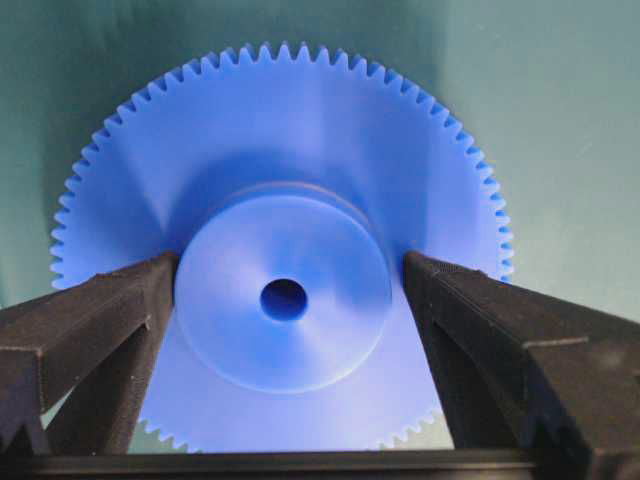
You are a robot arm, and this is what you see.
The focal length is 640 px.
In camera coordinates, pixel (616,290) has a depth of 0.203 m.
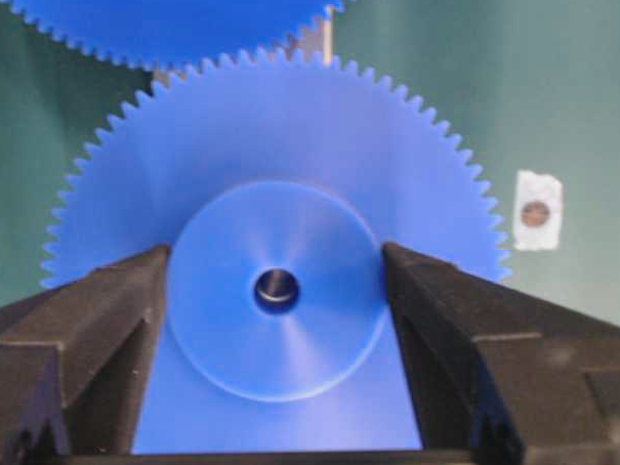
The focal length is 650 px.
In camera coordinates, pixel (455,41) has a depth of 0.242 m.
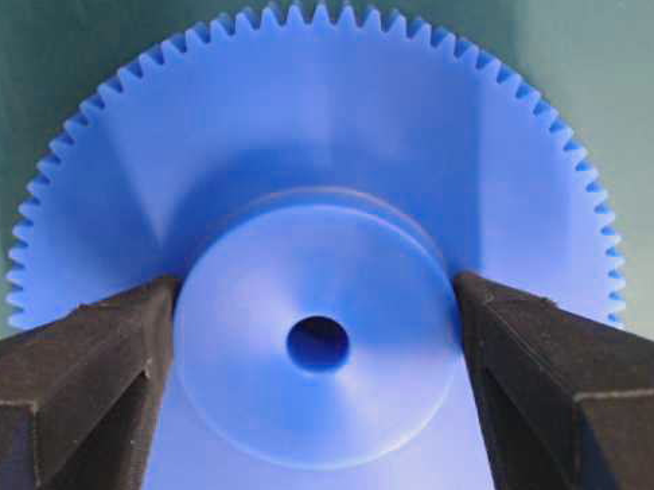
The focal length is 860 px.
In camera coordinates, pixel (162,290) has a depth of 0.150 m.
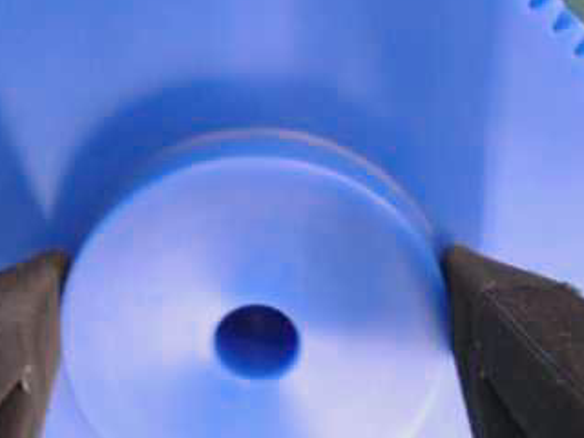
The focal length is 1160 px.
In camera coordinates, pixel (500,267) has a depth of 0.149 m.
